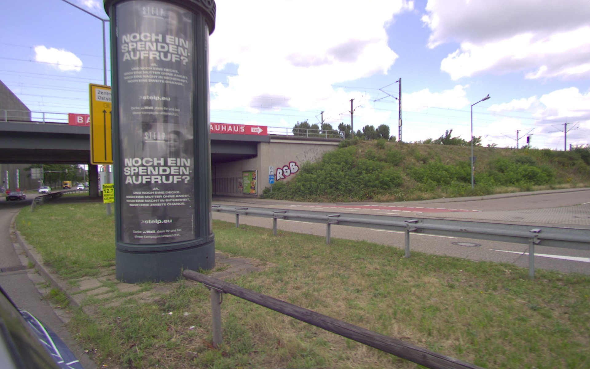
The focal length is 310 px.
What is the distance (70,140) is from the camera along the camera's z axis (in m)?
27.9

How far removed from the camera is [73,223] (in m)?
13.0

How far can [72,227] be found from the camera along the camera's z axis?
1148 centimetres

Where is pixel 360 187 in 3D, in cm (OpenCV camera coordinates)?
(657, 36, 2865)

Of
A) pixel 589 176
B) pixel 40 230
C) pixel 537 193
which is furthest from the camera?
pixel 589 176

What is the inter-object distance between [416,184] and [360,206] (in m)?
8.11

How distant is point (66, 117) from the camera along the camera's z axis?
26130 mm

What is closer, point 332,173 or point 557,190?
point 332,173

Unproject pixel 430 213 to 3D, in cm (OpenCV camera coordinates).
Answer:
(845, 177, 1850)

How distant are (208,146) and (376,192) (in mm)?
24614

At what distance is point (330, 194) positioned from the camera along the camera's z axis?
92.6 ft

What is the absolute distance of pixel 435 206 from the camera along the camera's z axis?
22839 millimetres

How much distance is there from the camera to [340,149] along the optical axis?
37.0 metres

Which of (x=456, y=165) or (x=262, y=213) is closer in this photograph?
(x=262, y=213)

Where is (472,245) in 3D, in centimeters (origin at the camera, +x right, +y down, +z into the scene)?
(486, 161, 816)

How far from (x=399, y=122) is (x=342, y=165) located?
1448cm

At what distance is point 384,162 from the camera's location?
33.4 m

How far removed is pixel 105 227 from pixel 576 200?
32409 millimetres

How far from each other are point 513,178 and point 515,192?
6751 millimetres

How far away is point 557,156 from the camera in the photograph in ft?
168

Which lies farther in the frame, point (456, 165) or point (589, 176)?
point (589, 176)

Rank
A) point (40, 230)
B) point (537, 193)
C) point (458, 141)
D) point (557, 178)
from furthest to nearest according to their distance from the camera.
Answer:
point (458, 141)
point (557, 178)
point (537, 193)
point (40, 230)

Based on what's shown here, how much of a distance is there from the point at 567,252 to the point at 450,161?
36.2 metres
